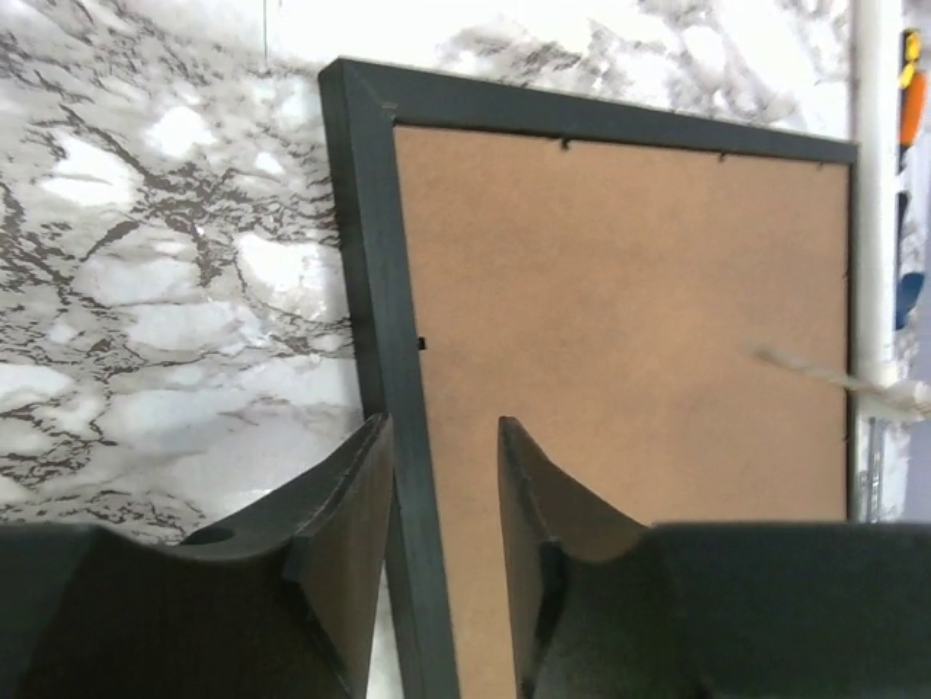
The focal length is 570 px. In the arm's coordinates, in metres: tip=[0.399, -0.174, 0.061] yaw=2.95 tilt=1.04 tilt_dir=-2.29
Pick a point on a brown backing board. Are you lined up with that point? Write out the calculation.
Brown backing board: at (597, 283)
Going straight down, the gripper lands at: (363, 413)
Gap right in the image ≈ 0.108 m
Gap up in the image ≈ 0.047 m
Image right, in the arm's axes = (cos(yaw), sin(yaw)) = (cos(2.95), sin(2.95)) = (-0.982, 0.190)
Image up, in the arm's axes = (-sin(yaw), cos(yaw)) = (-0.190, -0.982)
Move = gap right * image right + gap up * image up = 0.108 * (-0.982, 0.190) + 0.047 * (-0.190, -0.982) = (-0.115, -0.026) m
Target = tip + move = (0.399, -0.174) + (-0.115, -0.026) = (0.284, -0.200) m
Distance to move = sqrt((-0.115)^2 + (-0.026)^2) = 0.118 m
Lined up (within 0.02 m)? 0.118 >= 0.02, so no
